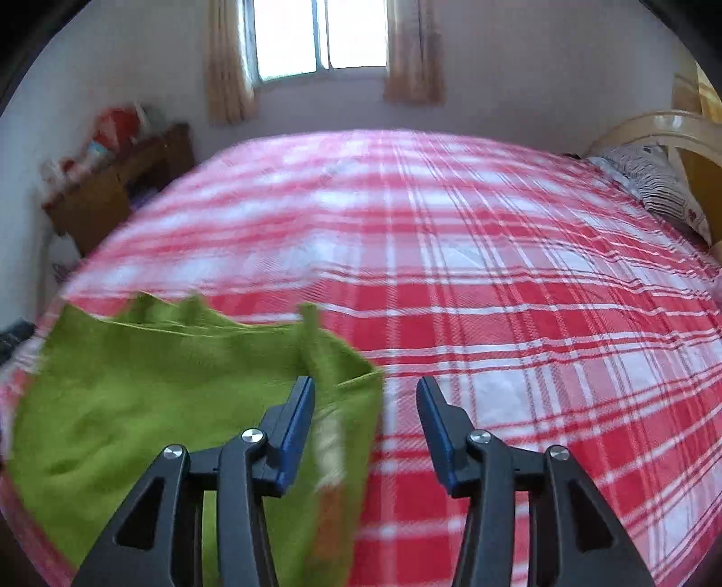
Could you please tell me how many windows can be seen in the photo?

There is one window in view.

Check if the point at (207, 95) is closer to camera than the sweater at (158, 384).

No.

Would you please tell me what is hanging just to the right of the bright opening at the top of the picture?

It is a light-coloured curtain.

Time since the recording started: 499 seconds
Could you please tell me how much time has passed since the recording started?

499 seconds

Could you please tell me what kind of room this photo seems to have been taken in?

A bedroom

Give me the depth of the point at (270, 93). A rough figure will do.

About 5 ft.

